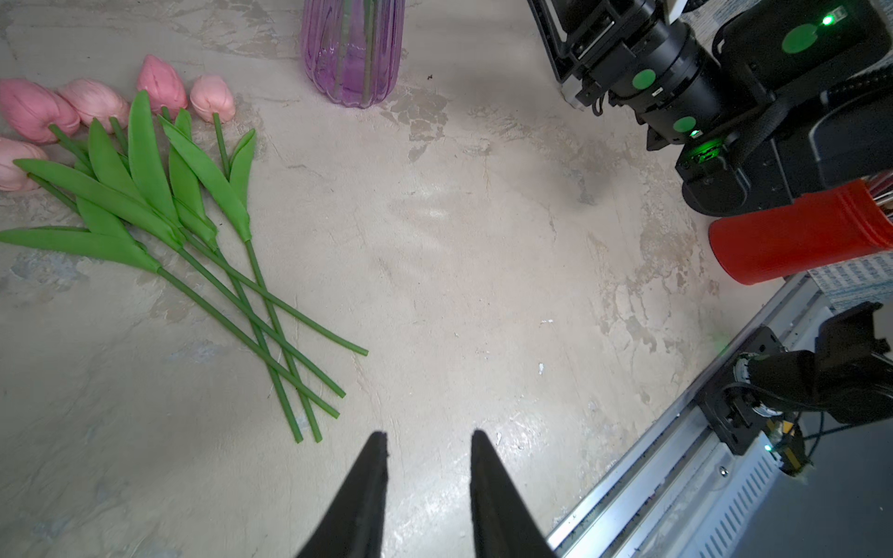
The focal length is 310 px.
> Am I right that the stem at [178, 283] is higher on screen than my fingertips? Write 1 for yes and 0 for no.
1
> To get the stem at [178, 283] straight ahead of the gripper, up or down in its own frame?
down
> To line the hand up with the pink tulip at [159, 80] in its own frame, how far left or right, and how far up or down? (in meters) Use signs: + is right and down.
(-0.231, -0.104)
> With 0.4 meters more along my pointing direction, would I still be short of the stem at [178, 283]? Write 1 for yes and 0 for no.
0
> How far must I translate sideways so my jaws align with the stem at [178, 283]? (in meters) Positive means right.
-0.198
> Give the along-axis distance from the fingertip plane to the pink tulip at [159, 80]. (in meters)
0.243
